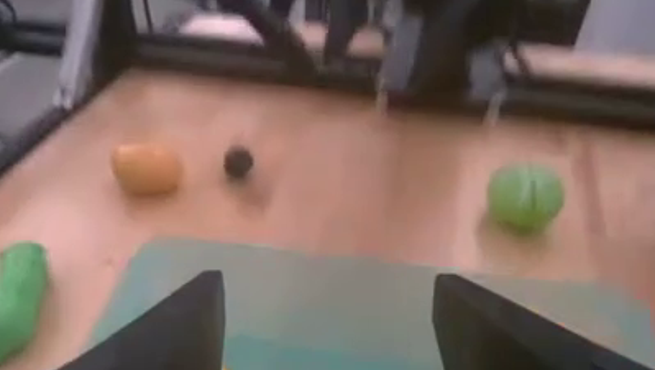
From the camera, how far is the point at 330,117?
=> 53.4 cm
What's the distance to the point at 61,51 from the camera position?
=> 62.6 cm
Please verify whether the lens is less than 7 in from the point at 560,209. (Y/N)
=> N
